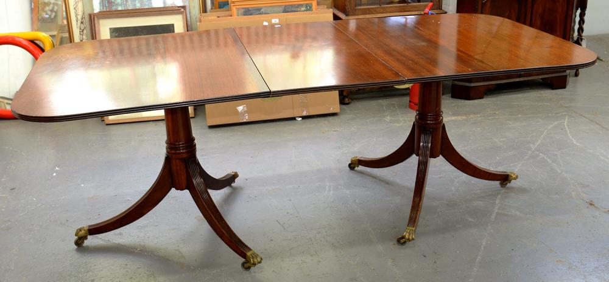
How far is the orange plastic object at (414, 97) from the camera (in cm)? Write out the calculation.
Opposite edges: (415, 83), (413, 110)
Actual span ≈ 18.4 cm
Span in pixels = √((415 − 413)² + (110 − 83)²) = 27 px
Focal length ≈ 570 px
Depth = focal length × actual span ÷ span in pixels = 570 × 18.4 ÷ 27 = 388.4 cm
